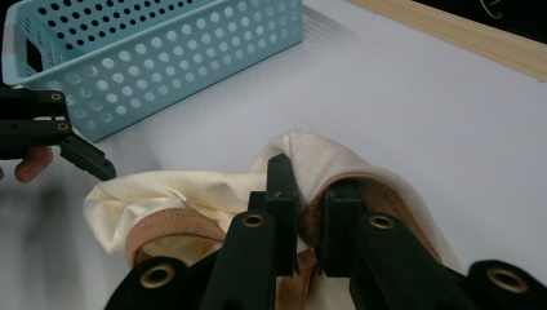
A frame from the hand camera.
quick check: the spot at pixel [170, 45] or the spot at pixel [276, 171] closer to cam? -> spot at pixel [276, 171]
quick check: the spot at pixel [45, 103] or the spot at pixel [334, 229] closer to cam? -> spot at pixel [334, 229]
quick check: the spot at pixel [36, 21] or the spot at pixel [456, 71] closer to cam? -> spot at pixel [456, 71]
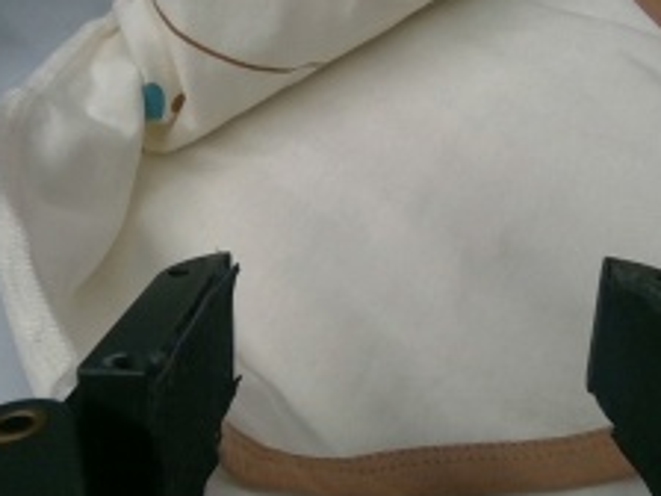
quick check: the spot at pixel [69, 320] or the spot at pixel [426, 54] closer to cam? -> spot at pixel [69, 320]
quick check: the spot at pixel [621, 166] or the spot at pixel [432, 4] closer to cam? -> spot at pixel [621, 166]
quick check: the spot at pixel [514, 7] or the spot at pixel [146, 343] closer to cam? -> spot at pixel [146, 343]
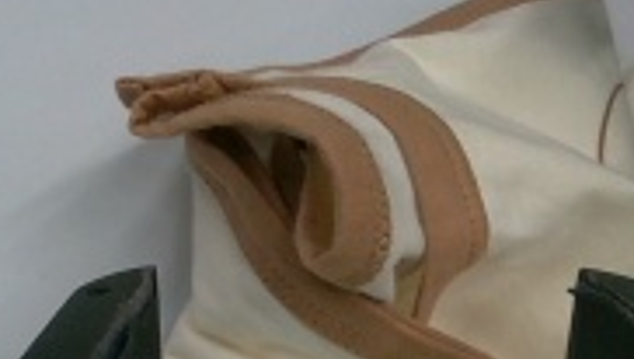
quick check: the spot at pixel [134, 217] or the spot at pixel [458, 343] closer to cam? -> spot at pixel [458, 343]
quick check: the spot at pixel [106, 54] or the spot at pixel [12, 245] closer to cam? -> spot at pixel [12, 245]
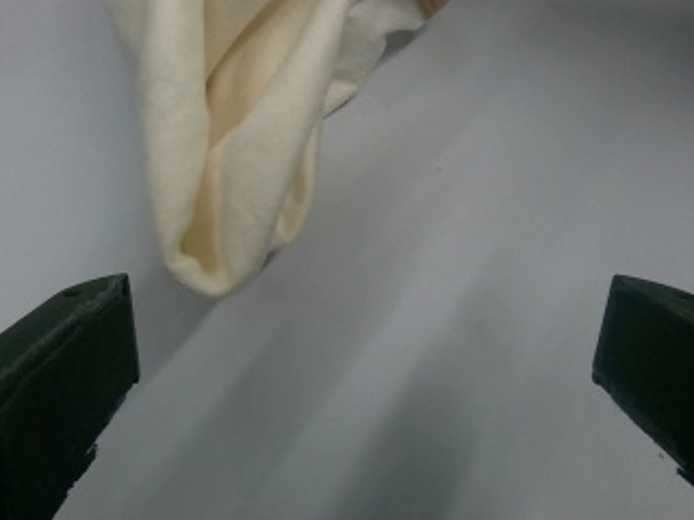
quick check: the spot at pixel [66, 63] or the spot at pixel [536, 382] closer to cam? -> spot at pixel [536, 382]
quick check: the spot at pixel [144, 334] or the spot at pixel [100, 380] closer to cam? -> spot at pixel [100, 380]
